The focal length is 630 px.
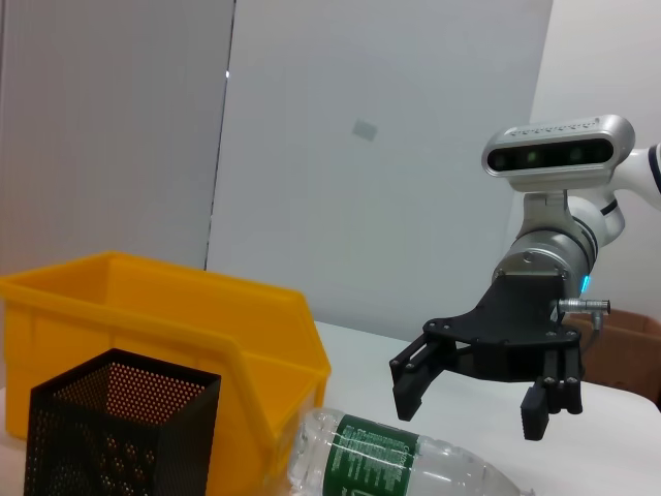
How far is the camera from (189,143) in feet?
2.603

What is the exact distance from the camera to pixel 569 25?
2423 mm

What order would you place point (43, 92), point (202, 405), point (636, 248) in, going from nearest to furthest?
point (202, 405)
point (43, 92)
point (636, 248)

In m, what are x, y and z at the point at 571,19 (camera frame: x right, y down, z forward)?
(0.942, -0.880, 2.416)

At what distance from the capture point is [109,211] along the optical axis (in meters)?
0.651

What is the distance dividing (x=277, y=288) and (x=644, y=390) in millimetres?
2213

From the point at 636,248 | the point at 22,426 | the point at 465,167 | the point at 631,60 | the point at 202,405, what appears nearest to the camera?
the point at 202,405

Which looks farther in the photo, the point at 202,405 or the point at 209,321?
the point at 209,321

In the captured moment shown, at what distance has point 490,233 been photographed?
0.832 meters

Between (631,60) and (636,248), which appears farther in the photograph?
(636,248)

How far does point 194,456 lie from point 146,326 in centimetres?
9.9

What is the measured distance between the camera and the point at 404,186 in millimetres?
842

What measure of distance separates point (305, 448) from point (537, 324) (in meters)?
0.177

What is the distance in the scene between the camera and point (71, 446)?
0.305 m

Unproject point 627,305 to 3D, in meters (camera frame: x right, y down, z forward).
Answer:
(1.310, 0.238, 2.743)

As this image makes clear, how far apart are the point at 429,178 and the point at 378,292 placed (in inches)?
6.75

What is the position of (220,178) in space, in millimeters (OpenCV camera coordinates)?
(-146, -102, 888)

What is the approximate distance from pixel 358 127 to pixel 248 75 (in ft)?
0.548

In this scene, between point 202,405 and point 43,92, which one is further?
point 43,92

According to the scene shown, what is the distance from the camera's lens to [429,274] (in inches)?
33.64

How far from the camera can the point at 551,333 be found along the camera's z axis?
0.382 metres

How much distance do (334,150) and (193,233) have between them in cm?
22.1

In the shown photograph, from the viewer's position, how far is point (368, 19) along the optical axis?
2.679 ft
